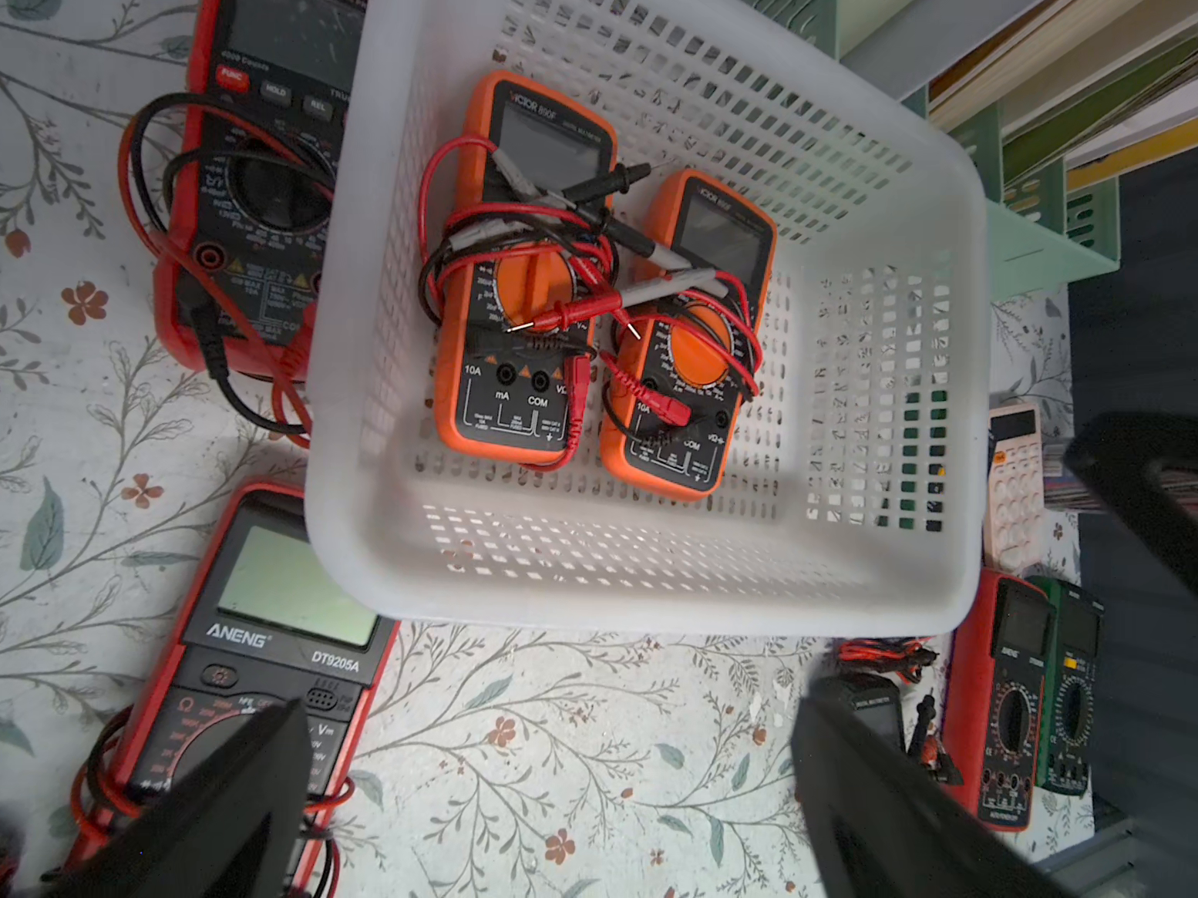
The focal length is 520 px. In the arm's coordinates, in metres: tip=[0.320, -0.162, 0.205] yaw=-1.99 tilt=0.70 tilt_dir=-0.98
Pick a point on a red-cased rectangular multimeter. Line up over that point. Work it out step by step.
Red-cased rectangular multimeter: at (275, 639)
Where the gripper would land: (439, 623)
Offset right in the picture: about -0.053 m
Offset up in the picture: about -0.015 m
Picture right, in the arm's axes = (cos(yaw), sin(yaw)) = (cos(-1.99), sin(-1.99)) = (-0.407, -0.913)
Picture up, in the arm's axes = (-sin(yaw), cos(yaw)) = (0.913, -0.407)
Move = offset right * picture right + offset up * picture up = -0.053 * (-0.407, -0.913) + (-0.015) * (0.913, -0.407) = (0.008, 0.054) m
Target = tip + move = (0.320, -0.162) + (0.008, 0.054) = (0.328, -0.108) m
Length of the move = sqrt(0.008^2 + 0.054^2) = 0.055 m
Lined up before the move (within 0.02 m)? 0.055 >= 0.02, so no
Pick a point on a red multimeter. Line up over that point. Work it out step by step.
Red multimeter: at (275, 52)
Where the gripper would land: (439, 623)
Offset right in the picture: about -0.061 m
Offset up in the picture: about 0.210 m
Picture right, in the arm's axes = (cos(yaw), sin(yaw)) = (cos(-1.99), sin(-1.99)) = (-0.407, -0.913)
Picture up, in the arm's axes = (-sin(yaw), cos(yaw)) = (0.913, -0.407)
Move = offset right * picture right + offset up * picture up = -0.061 * (-0.407, -0.913) + 0.210 * (0.913, -0.407) = (0.217, -0.030) m
Target = tip + move = (0.320, -0.162) + (0.217, -0.030) = (0.537, -0.192) m
Length of the move = sqrt(0.217^2 + (-0.030)^2) = 0.219 m
Lined up before the move (within 0.02 m)? 0.219 >= 0.02, so no
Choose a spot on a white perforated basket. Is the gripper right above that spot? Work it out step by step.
White perforated basket: at (686, 93)
Where the gripper would land: (439, 623)
Offset right in the picture: about 0.126 m
Offset up in the picture: about 0.229 m
Picture right, in the arm's axes = (cos(yaw), sin(yaw)) = (cos(-1.99), sin(-1.99)) = (-0.407, -0.913)
Picture up, in the arm's axes = (-sin(yaw), cos(yaw)) = (0.913, -0.407)
Move = offset right * picture right + offset up * picture up = 0.126 * (-0.407, -0.913) + 0.229 * (0.913, -0.407) = (0.158, -0.208) m
Target = tip + move = (0.320, -0.162) + (0.158, -0.208) = (0.478, -0.370) m
Length of the move = sqrt(0.158^2 + (-0.208)^2) = 0.261 m
Lined up (within 0.02 m)? 0.261 >= 0.02, so no
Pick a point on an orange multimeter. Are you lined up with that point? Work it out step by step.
Orange multimeter: at (707, 221)
Where the gripper would land: (439, 623)
Offset right in the picture: about 0.163 m
Offset up in the picture: about 0.187 m
Picture right, in the arm's axes = (cos(yaw), sin(yaw)) = (cos(-1.99), sin(-1.99)) = (-0.407, -0.913)
Picture up, in the arm's axes = (-sin(yaw), cos(yaw)) = (0.913, -0.407)
Move = offset right * picture right + offset up * picture up = 0.163 * (-0.407, -0.913) + 0.187 * (0.913, -0.407) = (0.104, -0.225) m
Target = tip + move = (0.320, -0.162) + (0.104, -0.225) = (0.424, -0.387) m
Length of the move = sqrt(0.104^2 + (-0.225)^2) = 0.248 m
Lined up (within 0.02 m)? 0.248 >= 0.02, so no
